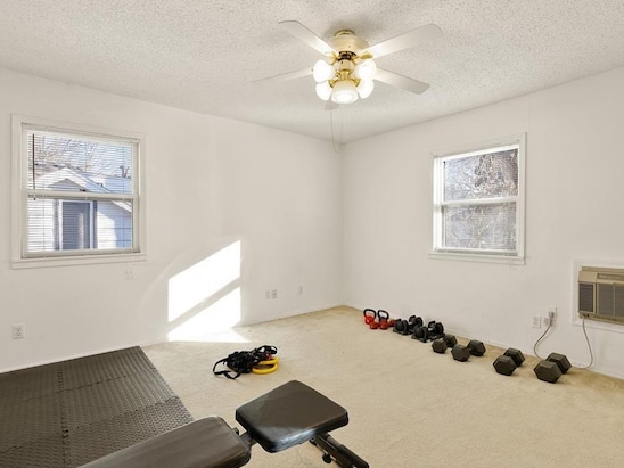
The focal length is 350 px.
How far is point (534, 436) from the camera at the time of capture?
81.0 inches

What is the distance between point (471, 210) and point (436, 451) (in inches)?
107

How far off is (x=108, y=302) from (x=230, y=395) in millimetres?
1694

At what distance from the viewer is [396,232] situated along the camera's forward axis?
4.59 m

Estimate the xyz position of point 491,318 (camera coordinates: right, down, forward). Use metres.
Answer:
(1.87, 0.88, 3.66)

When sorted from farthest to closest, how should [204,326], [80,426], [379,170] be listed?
1. [379,170]
2. [204,326]
3. [80,426]

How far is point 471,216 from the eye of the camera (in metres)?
3.94

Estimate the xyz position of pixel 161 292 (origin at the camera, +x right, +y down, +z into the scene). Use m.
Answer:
(-1.60, 0.61, 3.69)

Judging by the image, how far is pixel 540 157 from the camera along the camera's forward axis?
130 inches

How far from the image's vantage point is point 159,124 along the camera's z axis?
365cm

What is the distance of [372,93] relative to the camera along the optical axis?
3414 millimetres

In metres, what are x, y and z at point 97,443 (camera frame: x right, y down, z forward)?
(-1.24, 1.21, 2.01)

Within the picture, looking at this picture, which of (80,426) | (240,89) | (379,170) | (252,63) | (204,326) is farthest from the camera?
(379,170)

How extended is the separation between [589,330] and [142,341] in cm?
416

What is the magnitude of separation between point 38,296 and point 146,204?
1221 millimetres

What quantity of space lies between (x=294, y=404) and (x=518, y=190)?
3056 millimetres

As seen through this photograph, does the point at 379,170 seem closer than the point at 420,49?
No

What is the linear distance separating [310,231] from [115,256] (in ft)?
8.19

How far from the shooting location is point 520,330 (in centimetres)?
343

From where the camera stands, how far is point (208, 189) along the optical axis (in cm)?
402

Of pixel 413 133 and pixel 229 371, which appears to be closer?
pixel 229 371

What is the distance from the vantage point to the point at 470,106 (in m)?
3.70

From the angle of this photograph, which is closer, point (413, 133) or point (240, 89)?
point (240, 89)
